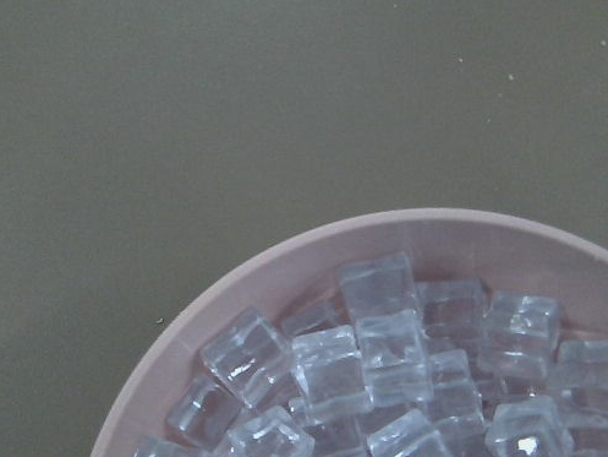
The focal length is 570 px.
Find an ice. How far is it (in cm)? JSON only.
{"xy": [394, 357], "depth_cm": 18.7}
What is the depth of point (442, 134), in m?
0.27
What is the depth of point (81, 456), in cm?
25.2
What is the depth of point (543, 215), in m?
0.26
